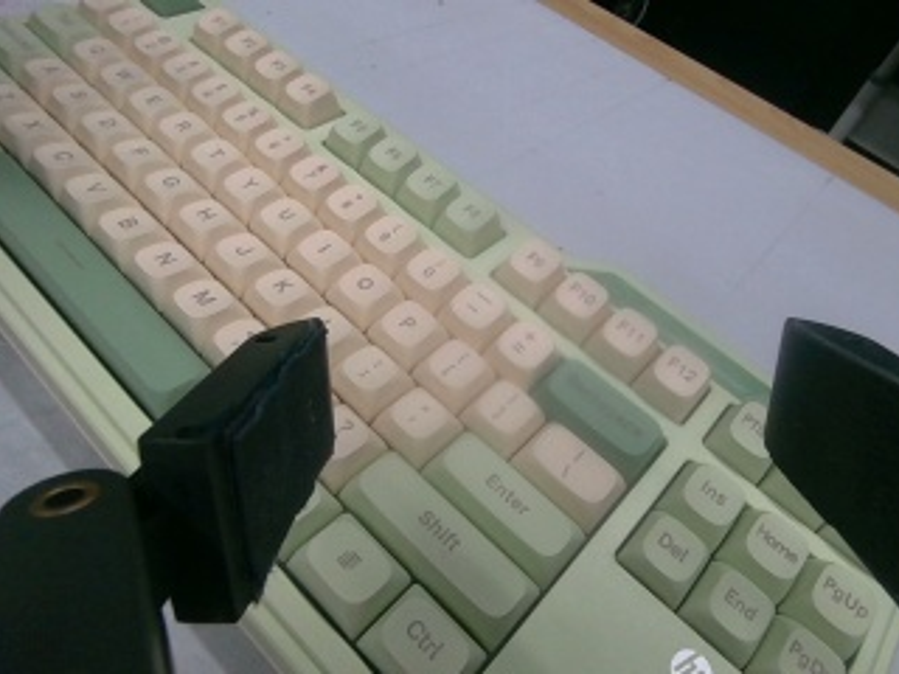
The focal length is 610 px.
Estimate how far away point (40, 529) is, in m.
0.058
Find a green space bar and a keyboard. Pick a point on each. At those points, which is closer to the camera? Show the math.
Green space bar: at (150, 358), depth ≈ 15.5 cm
Keyboard: at (169, 203), depth ≈ 18.9 cm
Depths: 15.5 < 18.9
Answer: green space bar
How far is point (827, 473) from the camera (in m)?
0.087
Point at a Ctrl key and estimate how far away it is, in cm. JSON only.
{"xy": [414, 641], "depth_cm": 12.6}
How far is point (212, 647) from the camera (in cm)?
13.8
